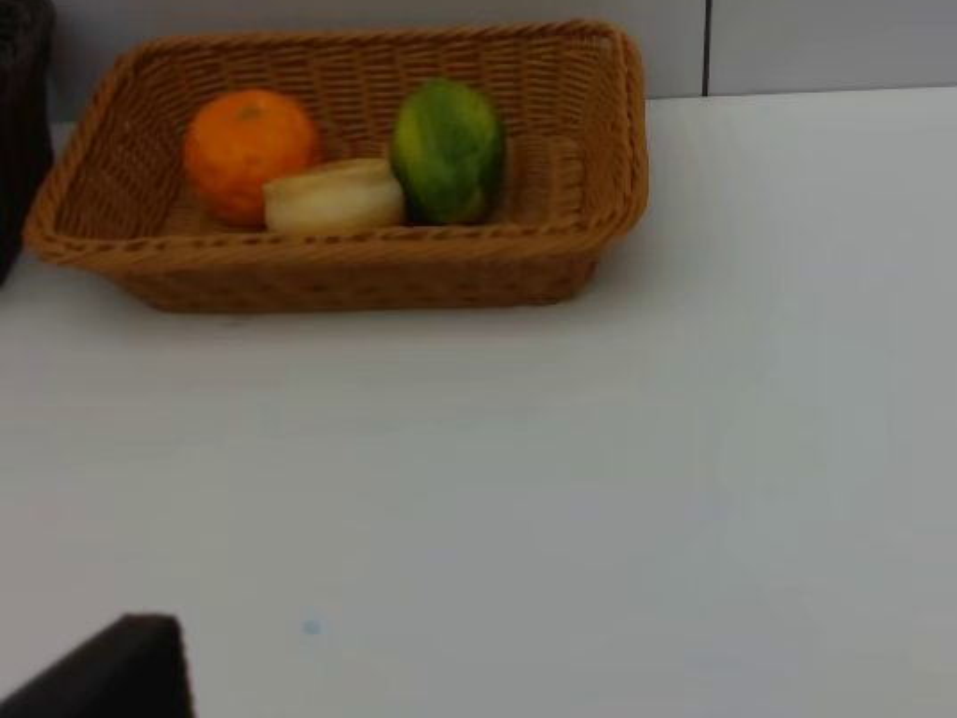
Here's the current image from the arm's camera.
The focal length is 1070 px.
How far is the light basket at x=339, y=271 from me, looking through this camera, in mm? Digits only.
526
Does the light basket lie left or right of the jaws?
left
